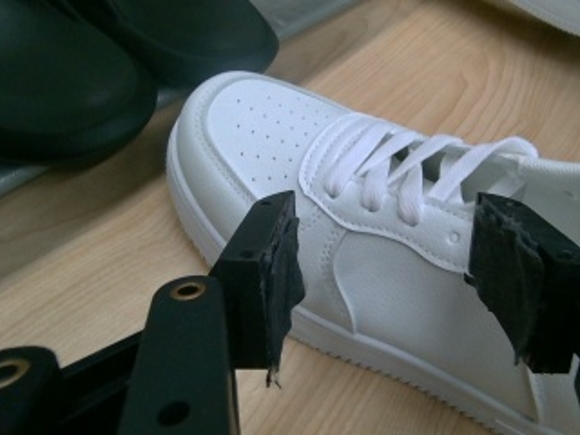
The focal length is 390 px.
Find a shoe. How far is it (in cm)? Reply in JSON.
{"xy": [385, 183], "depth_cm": 15.0}
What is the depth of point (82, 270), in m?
0.178
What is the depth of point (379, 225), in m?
0.148
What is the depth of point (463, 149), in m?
0.158
